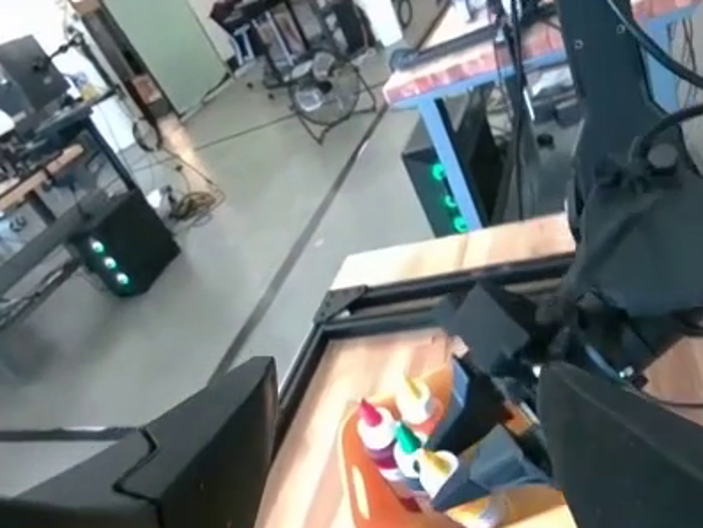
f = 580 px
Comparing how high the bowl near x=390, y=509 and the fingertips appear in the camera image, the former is lower.
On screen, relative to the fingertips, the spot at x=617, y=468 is lower.
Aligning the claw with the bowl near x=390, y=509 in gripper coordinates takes 1 cm to the right and 24 cm down.
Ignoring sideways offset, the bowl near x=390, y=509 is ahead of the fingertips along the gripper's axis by 25 cm.
